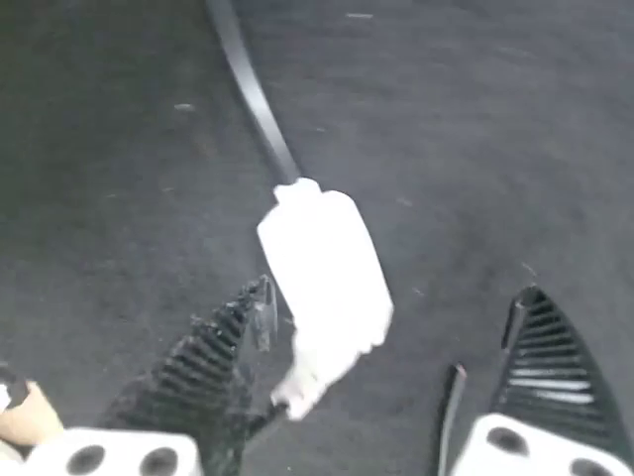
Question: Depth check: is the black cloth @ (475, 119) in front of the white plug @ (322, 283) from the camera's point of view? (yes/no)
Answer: yes

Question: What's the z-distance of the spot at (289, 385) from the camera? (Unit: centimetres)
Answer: 19.4

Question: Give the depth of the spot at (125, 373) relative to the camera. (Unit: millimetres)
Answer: 190

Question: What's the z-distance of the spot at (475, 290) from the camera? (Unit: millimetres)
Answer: 173

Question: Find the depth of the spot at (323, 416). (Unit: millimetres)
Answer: 203

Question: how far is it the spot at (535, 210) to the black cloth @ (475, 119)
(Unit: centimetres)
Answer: 4.1

